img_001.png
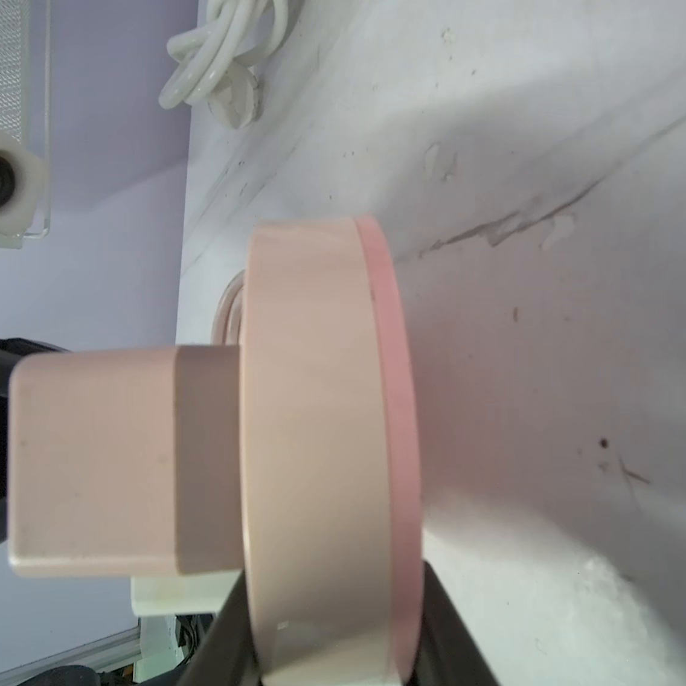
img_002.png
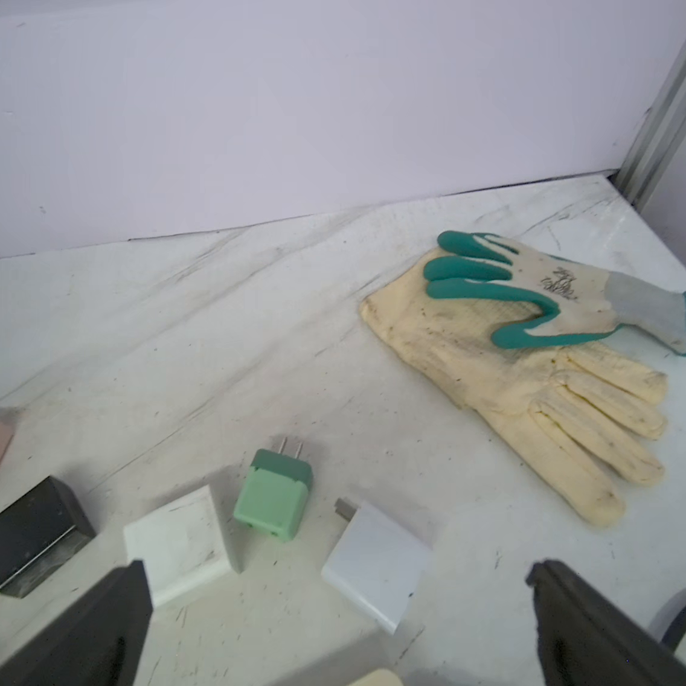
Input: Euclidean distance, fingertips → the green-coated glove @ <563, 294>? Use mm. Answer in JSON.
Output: {"result_mm": 366}
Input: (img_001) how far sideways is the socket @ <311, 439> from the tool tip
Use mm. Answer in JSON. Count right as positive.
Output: {"right_mm": -4}
